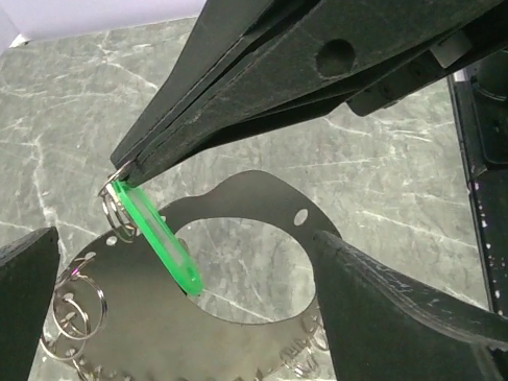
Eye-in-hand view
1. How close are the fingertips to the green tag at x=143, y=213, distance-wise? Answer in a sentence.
From the end effector fingertips to the green tag at x=143, y=213 it is 0.6 in.
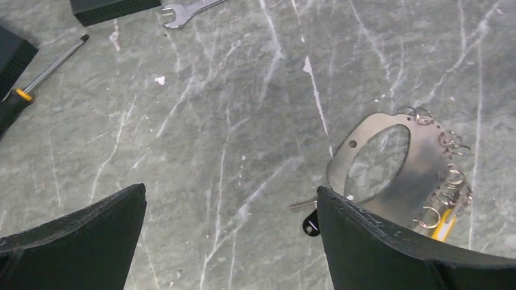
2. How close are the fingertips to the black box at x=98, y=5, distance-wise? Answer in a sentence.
From the end effector fingertips to the black box at x=98, y=5 it is 12.5 in.
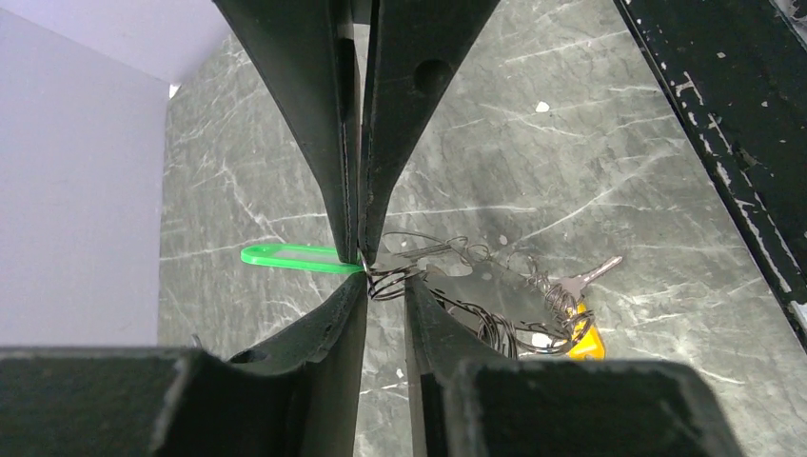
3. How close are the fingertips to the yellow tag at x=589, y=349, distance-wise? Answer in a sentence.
From the end effector fingertips to the yellow tag at x=589, y=349 it is 6.9 in.
